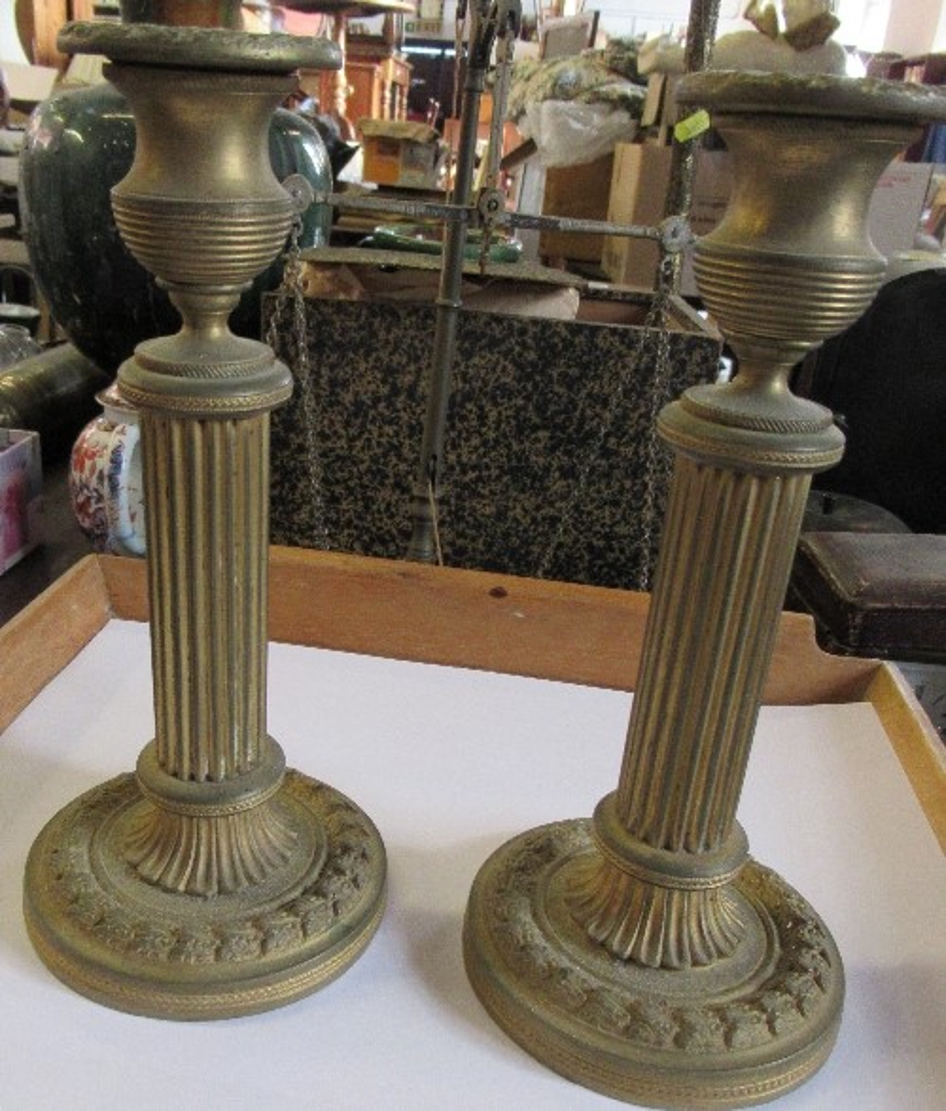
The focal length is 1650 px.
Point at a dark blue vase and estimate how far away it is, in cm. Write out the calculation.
Pixel: (93, 239)
Edges: (25, 231), (328, 209)
Size in pixels = √((328 − 25)² + (231 − 209)²) = 304 px
Real size ≈ 24.1 cm
Distance from the camera = focal length × real size ÷ size in pixels = 1650 × 24.1 ÷ 304 = 130.8 cm
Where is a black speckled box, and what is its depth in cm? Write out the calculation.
Pixel: (487, 432)
Edges: (275, 443), (714, 375)
Size in pixels = √((714 − 275)² + (443 − 375)²) = 444 px
Real size ≈ 33.8 cm
Distance from the camera = focal length × real size ÷ size in pixels = 1650 × 33.8 ÷ 444 = 125.6 cm
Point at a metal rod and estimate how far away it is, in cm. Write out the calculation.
Pixel: (473, 216)
Edges: (315, 197), (659, 231)
Size in pixels = √((659 − 315)² + (231 − 197)²) = 346 px
Real size ≈ 21.0 cm
Distance from the camera = focal length × real size ÷ size in pixels = 1650 × 21.0 ÷ 346 = 100.1 cm
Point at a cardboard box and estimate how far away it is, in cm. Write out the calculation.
Pixel: (712, 203)
Edges: (610, 211), (924, 199)
Size in pixels = √((924 − 610)² + (211 − 199)²) = 314 px
Real size ≈ 38.7 cm
Distance from the camera = focal length × real size ÷ size in pixels = 1650 × 38.7 ÷ 314 = 203.4 cm
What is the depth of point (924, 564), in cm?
119.9
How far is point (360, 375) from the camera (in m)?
1.245
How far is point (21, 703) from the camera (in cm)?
100.6
